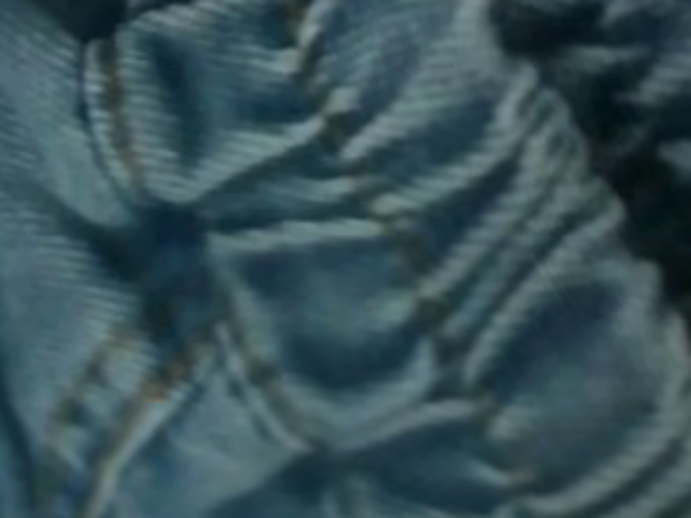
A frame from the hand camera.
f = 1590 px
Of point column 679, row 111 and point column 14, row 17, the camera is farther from point column 14, row 17.
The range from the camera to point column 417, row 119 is 15.3 cm.
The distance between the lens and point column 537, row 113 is 14.8 cm.
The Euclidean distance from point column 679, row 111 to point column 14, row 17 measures 8.1 cm.
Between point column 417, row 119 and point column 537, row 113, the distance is 1.2 cm.
